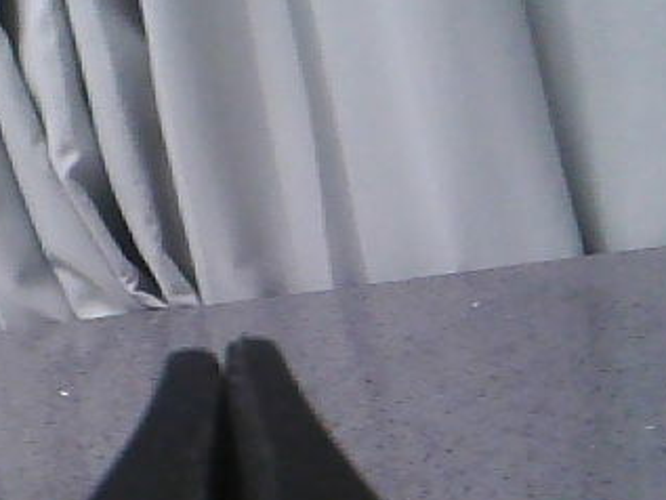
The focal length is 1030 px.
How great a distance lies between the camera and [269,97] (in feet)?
2.603

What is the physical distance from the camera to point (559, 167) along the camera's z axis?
0.769 m

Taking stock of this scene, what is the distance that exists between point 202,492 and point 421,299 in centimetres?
67.4

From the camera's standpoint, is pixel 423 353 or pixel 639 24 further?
pixel 639 24

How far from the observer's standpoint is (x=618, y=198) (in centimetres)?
76.9

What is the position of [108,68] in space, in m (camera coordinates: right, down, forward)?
(-0.169, -0.136, 0.756)

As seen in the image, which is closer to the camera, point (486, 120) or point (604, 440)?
point (604, 440)

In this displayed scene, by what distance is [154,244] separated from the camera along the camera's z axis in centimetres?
80.7

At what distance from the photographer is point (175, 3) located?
74.7cm

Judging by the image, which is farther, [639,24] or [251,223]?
[251,223]

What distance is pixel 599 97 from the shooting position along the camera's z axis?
745mm

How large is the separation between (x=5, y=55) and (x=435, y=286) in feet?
1.214

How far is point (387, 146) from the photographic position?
0.786 m

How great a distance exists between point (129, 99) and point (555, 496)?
435 millimetres

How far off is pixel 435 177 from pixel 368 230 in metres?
0.074

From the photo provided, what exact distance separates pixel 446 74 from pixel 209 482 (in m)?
0.676

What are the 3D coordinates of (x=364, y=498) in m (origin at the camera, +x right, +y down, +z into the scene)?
(0.002, 0.020, 0.086)

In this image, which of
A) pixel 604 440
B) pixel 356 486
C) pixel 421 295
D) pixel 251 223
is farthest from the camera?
pixel 251 223

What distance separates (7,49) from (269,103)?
20.8 cm

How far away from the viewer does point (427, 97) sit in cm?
75.2

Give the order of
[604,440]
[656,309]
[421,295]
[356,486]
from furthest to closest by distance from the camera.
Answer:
[421,295] → [656,309] → [604,440] → [356,486]

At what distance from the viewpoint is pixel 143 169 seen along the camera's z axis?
0.791 metres

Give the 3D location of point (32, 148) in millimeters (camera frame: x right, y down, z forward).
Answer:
(-236, -79, 787)
